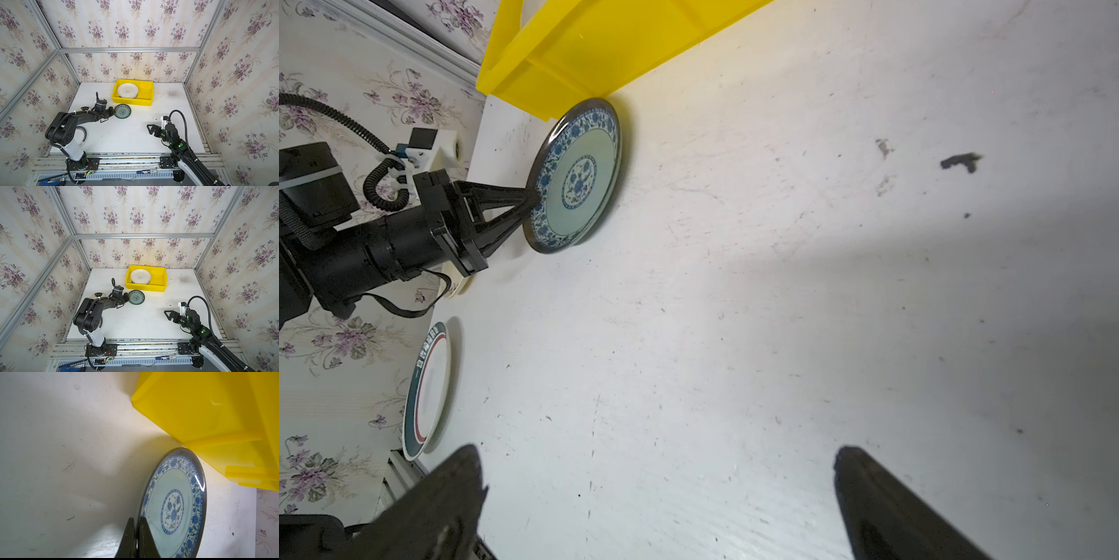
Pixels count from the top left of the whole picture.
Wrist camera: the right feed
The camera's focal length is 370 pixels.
The lateral offset of the plate located at column 575, row 182 from the gripper fingertips is 7.6 cm to the left.
